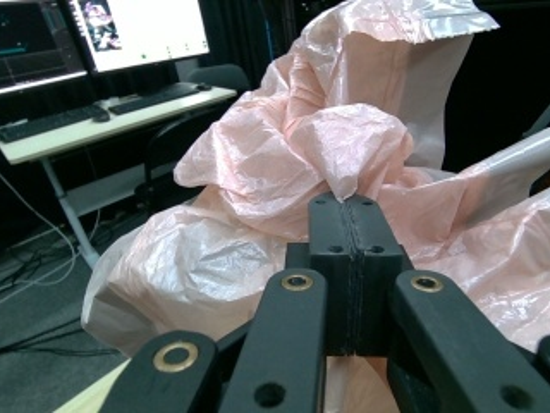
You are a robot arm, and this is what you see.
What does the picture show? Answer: A black gripper is in front of a crumpled pale pink plastic bag, with a desk holding monitors and keyboards in the background.
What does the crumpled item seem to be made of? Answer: Thin plastic film
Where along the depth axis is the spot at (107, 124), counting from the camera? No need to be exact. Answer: 6 ft
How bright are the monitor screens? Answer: One is overexposed, the other mostly dark
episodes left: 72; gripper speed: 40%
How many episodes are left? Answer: 72 episodes
